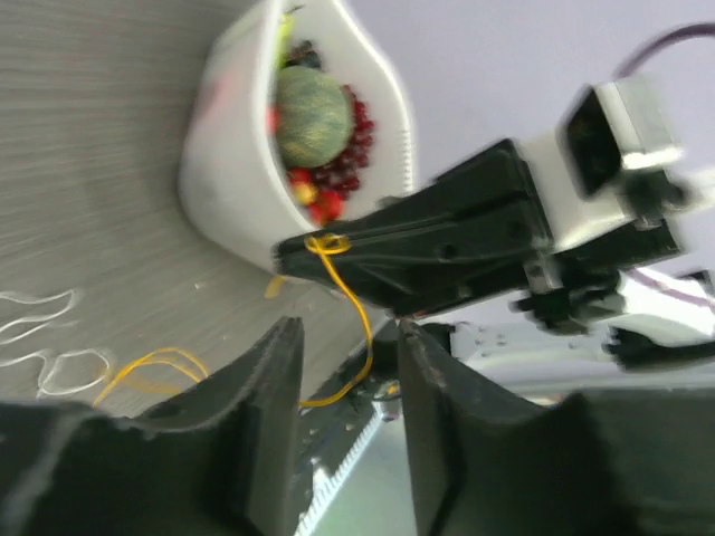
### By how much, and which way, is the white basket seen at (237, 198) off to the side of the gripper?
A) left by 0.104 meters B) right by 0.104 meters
A

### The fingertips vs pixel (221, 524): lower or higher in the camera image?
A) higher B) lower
A

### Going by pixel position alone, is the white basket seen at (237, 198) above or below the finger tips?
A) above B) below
A

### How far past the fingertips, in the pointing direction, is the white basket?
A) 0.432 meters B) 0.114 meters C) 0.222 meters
C

